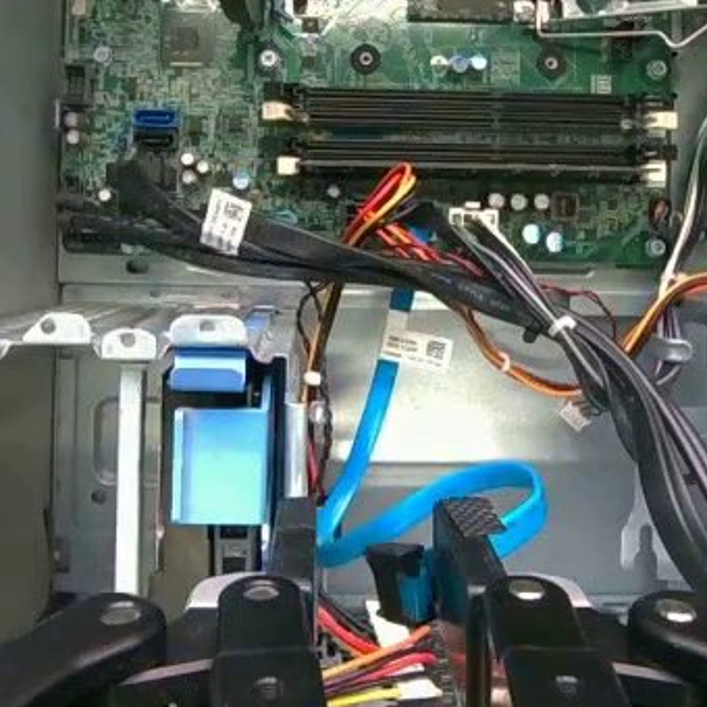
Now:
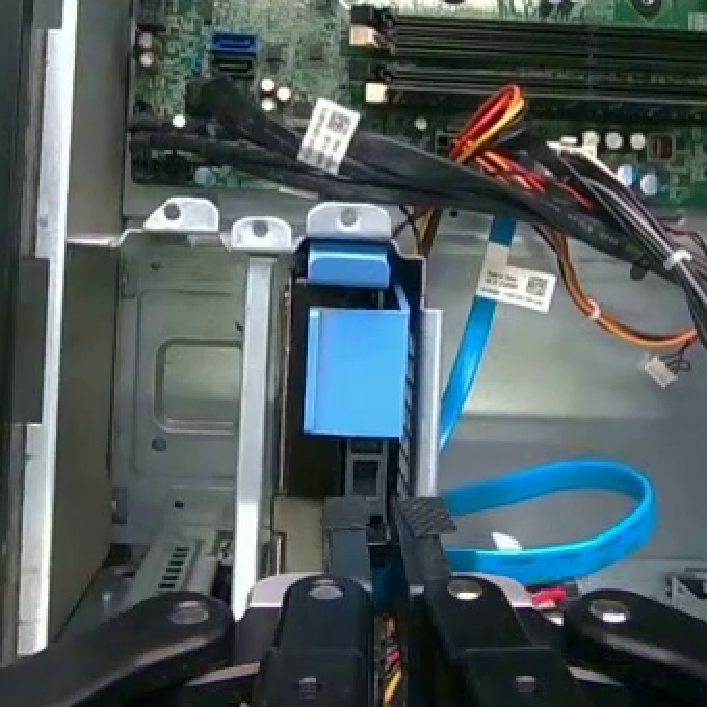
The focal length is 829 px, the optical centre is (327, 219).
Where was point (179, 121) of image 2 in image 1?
[105, 195]
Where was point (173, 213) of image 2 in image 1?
[49, 327]
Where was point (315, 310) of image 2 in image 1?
[179, 412]
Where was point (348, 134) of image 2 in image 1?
[243, 220]
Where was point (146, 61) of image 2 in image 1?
[72, 138]
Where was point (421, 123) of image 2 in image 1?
[333, 191]
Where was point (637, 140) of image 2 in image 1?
[541, 200]
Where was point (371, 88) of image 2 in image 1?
[282, 162]
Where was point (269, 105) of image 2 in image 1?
[190, 177]
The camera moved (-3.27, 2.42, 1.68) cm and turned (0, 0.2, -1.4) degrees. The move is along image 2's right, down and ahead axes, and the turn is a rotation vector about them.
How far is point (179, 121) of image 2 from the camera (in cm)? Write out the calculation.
In image 1: (105, 195)
Lens distortion: small
Corrected for the turn = (105, 195) rotated by (0, -0.2, 1.4) degrees = (103, 190)
Disparity in x = 103 - 179 = -76 px
Pixels from centre = 103 - 327 = -224 px
Depth = (focal length * move right - pixels from centre * move ahead) / disparity = (829 * (-3.27) - (-224) * 1.68) / (-76) = (-2710.83 - (-376.32)) / (-76) = -2334.51 / (-76) = 30.7 cm
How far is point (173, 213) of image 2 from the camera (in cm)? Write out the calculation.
In image 1: (49, 327)
Lens distortion: small
Corrected for the turn = (49, 327) rotated by (0, -0.2, 1.4) degrees = (43, 320)
Disparity in x = 43 - 173 = -130 px
Pixels from centre = 43 - 327 = -284 px
Depth = (focal length * move right - pixels from centre * move ahead) / disparity = (829 * (-3.27) - (-284) * 1.68) / (-130) = (-2710.83 - (-477.12)) / (-130) = -2233.71 / (-130) = 17.2 cm
